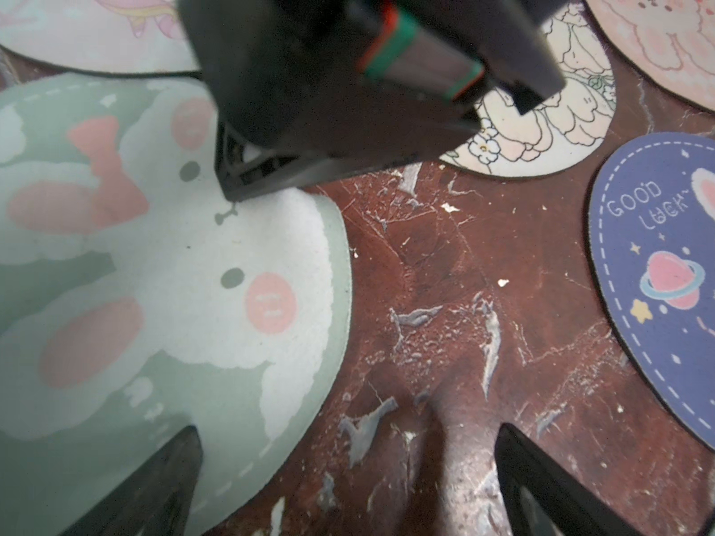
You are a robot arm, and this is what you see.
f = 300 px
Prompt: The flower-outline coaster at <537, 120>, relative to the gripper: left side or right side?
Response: right

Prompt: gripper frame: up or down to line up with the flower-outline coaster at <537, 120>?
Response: up

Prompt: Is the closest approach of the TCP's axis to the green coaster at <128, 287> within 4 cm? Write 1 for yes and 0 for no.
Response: 0

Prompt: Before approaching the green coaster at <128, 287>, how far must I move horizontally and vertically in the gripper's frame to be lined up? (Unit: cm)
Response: left: 8.0, up: 3.3

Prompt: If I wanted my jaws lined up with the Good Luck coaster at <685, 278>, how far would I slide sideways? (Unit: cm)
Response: right: 17.1

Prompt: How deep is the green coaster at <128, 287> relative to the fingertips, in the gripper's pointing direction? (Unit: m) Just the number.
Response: 0.032

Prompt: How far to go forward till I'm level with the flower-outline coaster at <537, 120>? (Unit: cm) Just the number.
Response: 12.3

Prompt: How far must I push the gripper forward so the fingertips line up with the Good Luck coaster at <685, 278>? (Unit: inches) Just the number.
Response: 2.8

